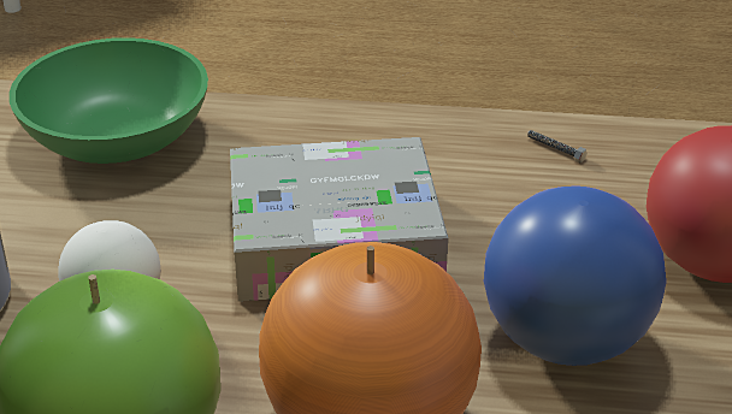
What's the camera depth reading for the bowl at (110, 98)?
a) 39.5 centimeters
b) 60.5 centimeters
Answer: b
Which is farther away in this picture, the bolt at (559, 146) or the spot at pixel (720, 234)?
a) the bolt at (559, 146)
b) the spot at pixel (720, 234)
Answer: a
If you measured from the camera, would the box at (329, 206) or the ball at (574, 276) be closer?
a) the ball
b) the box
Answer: a
